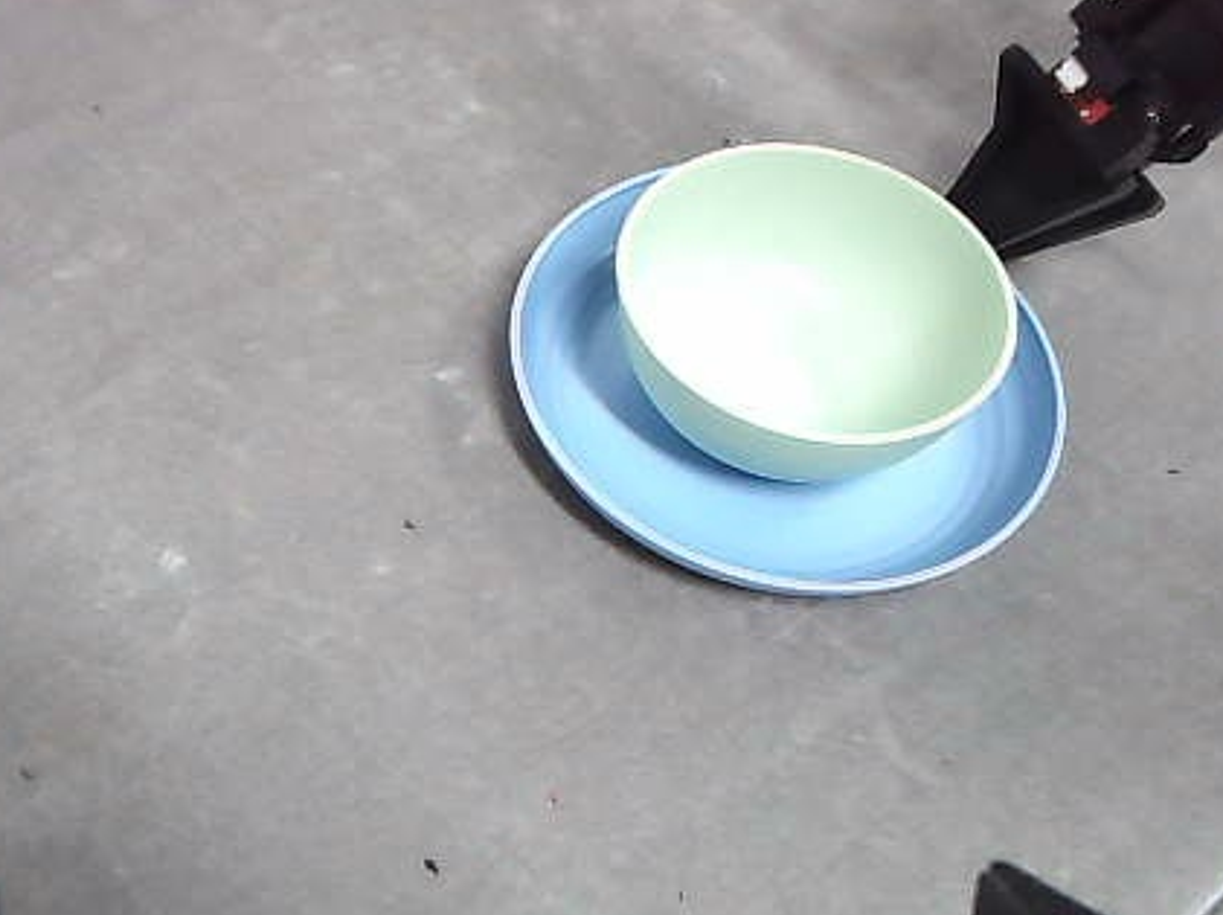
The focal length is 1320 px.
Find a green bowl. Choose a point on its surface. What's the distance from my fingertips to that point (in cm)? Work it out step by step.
Where the fingertips would meet: at (502, 908), depth ≈ 12.3 cm
Green bowl: at (823, 315), depth ≈ 51.3 cm
Forward = object depth - fingertip depth = 51.3 - 12.3 = 39.0 cm
Right of the fingertips ≈ 12.7 cm
Down from the fingertips ≈ -13.7 cm
Total distance = sqrt(forward^2 + right^2 + down^2) = sqrt(39.0^2 + 12.7^2 + (-13.7)^2) = 43.2 cm
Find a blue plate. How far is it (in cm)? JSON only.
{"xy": [907, 524], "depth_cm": 46.4}
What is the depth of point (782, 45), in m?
0.608
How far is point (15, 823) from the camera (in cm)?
38.8
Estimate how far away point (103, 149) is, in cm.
53.6
